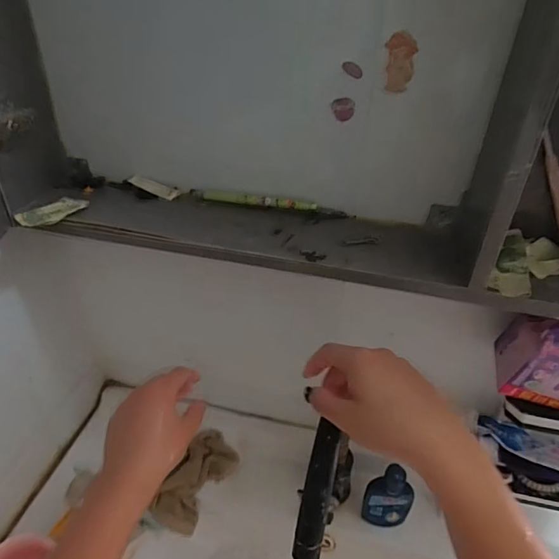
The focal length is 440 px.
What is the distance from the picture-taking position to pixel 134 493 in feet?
1.07

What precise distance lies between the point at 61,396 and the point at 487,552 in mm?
582

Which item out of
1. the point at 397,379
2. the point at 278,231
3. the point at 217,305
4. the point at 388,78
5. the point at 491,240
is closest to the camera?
the point at 397,379

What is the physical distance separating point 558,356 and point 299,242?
10.07 inches

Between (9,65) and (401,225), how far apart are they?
415 millimetres

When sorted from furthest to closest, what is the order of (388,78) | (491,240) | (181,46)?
1. (181,46)
2. (388,78)
3. (491,240)

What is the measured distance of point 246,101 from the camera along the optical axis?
598mm

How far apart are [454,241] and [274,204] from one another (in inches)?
7.37

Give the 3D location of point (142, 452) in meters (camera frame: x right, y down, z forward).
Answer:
(-0.105, 0.133, 0.339)

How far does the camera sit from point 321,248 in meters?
0.41

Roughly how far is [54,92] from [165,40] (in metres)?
0.16

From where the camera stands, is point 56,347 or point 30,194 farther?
point 56,347

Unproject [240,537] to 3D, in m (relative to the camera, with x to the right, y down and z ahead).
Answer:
(-0.058, 0.383, 0.653)

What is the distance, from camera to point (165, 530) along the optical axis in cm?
62.2

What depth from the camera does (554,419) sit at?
446 millimetres

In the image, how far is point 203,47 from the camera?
1.867ft

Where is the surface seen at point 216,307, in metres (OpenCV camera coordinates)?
(-0.093, 0.041, 0.646)

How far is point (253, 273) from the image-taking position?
0.64 m

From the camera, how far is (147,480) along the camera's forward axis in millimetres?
335

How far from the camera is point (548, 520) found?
2.146 ft

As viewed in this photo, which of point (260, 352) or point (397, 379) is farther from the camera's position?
point (260, 352)

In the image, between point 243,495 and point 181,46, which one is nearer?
point 181,46
